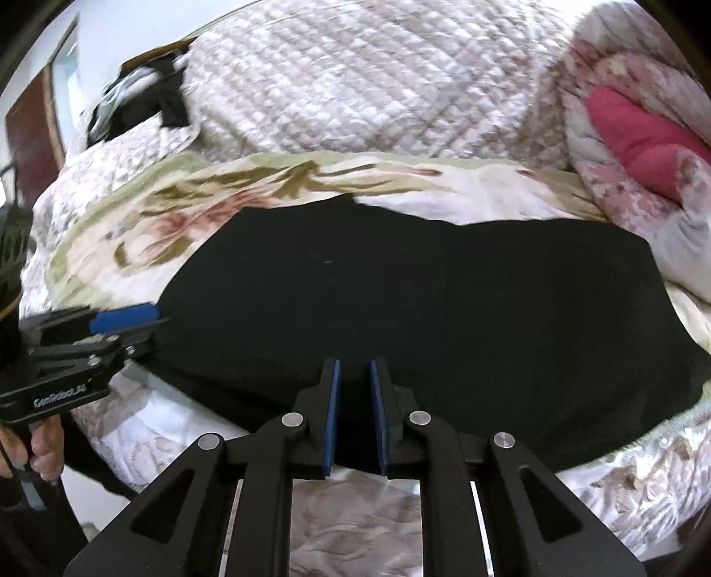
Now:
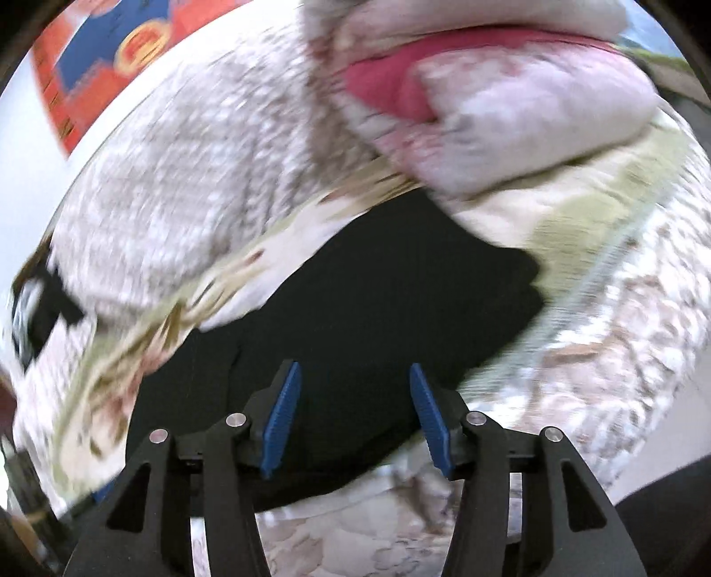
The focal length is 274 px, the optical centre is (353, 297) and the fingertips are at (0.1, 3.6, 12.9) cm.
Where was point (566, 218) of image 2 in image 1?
out of view
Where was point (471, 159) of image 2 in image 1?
[684, 252]
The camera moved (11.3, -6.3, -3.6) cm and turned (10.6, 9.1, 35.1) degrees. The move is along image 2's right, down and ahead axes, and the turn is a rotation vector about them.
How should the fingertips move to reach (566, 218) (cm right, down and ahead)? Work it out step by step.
Match in image 1: out of view, so can't triangulate
Depth ≈ 14.1 cm
Right of the camera ≈ 14.8 cm
Down from the camera ≈ -5.5 cm
From the fingertips = (right, down, depth) - fingertips = (14.8, -5.5, 14.1) - (0.1, 3.6, 12.9) = (14.7, -9.1, 1.2) cm
Is that point where the fingertips would close? no
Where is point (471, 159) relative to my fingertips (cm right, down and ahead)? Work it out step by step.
Match in image 1: (684, 252)
Lens distortion: too large to triangulate
Depth ≈ 20.2 cm
Right of the camera ≈ 10.3 cm
Down from the camera ≈ -12.2 cm
From the fingertips = (right, down, depth) - fingertips = (10.3, -12.2, 20.2) - (0.1, 3.6, 12.9) = (10.2, -15.8, 7.3) cm
Is that point where the fingertips would close? no
